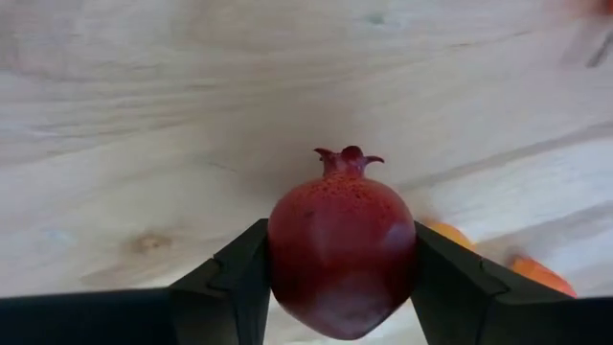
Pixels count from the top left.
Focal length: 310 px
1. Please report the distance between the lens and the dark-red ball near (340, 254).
2.9 inches
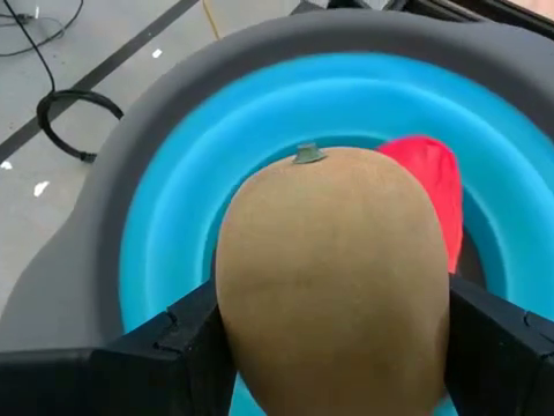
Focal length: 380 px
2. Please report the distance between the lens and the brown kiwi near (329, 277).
2.6 inches
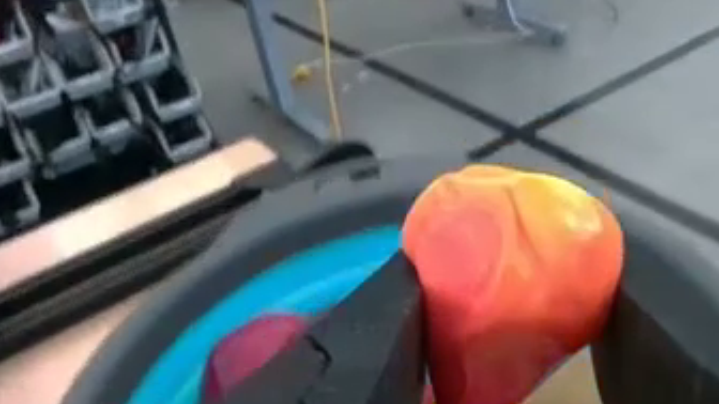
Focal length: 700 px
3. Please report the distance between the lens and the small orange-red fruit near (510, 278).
3.5 inches
